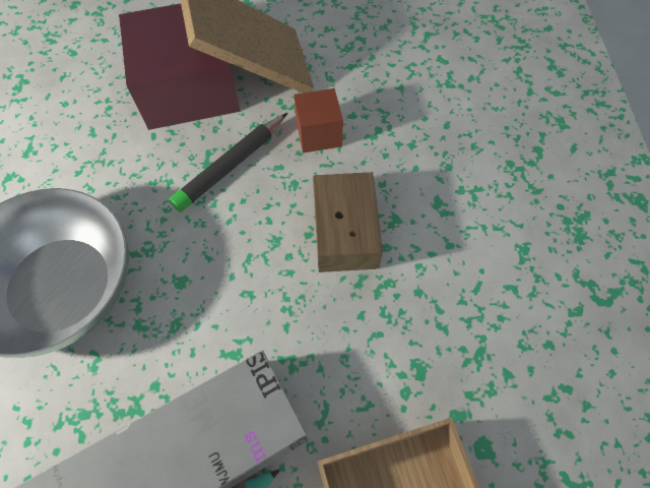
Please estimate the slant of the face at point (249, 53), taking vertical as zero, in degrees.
50°
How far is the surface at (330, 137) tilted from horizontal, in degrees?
90°
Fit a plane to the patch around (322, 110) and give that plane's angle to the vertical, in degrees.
90°
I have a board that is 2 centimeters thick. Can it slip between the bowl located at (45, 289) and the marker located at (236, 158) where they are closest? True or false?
true
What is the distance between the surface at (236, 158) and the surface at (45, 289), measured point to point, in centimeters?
17 centimeters
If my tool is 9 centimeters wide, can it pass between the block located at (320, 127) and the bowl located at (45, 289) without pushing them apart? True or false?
true
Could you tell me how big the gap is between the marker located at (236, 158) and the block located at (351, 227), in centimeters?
6 centimeters
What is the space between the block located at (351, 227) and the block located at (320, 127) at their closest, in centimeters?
4 centimeters
